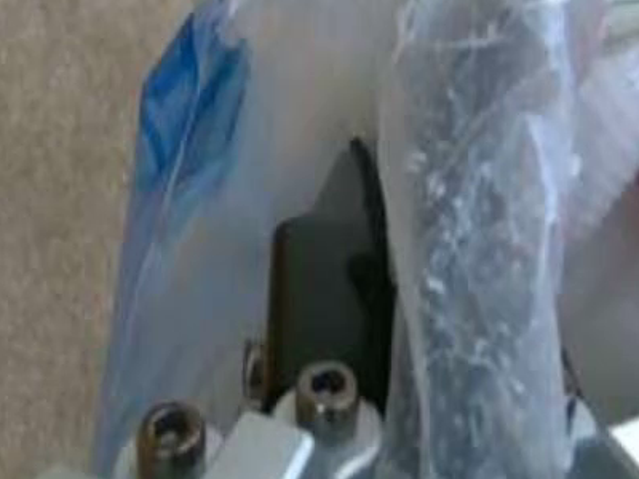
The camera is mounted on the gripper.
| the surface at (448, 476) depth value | 90 mm |
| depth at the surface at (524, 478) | 88 mm |
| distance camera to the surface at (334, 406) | 99 mm |
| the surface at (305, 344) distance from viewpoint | 110 mm |
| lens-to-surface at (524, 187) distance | 91 mm |
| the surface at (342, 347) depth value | 110 mm |
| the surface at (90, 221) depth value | 504 mm |
